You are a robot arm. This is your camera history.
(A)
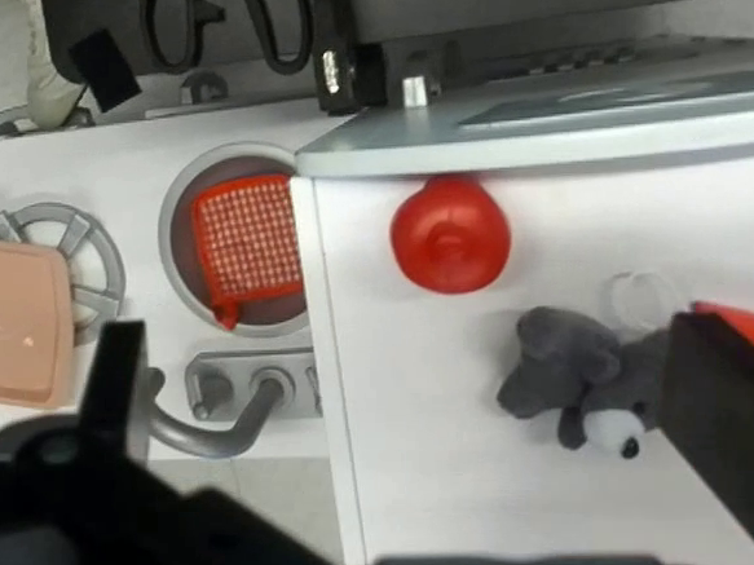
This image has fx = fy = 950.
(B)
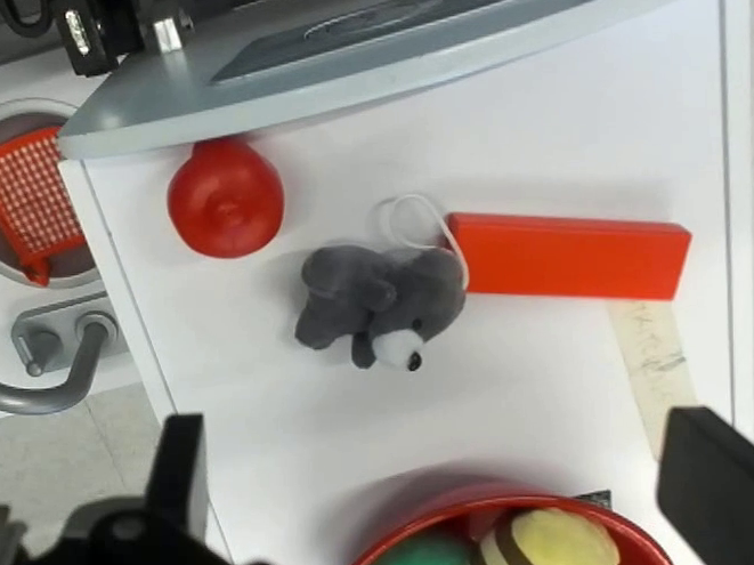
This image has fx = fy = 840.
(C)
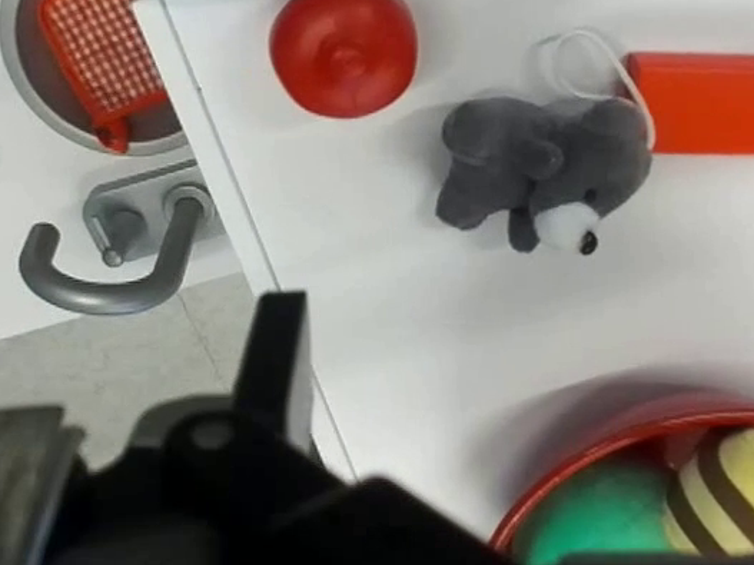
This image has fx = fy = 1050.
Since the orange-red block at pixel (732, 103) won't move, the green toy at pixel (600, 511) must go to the right in the image to meet it.
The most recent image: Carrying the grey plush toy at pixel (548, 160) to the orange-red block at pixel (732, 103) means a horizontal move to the right in the frame.
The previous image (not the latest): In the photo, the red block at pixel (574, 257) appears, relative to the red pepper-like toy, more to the right.
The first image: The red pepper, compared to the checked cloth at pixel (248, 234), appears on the right side in the image.
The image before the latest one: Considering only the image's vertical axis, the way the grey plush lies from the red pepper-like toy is down.
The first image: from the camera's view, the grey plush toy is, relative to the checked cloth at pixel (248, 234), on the right.
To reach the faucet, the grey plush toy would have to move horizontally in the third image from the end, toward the left.
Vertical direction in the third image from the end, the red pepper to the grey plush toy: down.
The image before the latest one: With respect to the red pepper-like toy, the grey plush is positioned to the right in the frame.
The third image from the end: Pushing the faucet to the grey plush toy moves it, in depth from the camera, closer
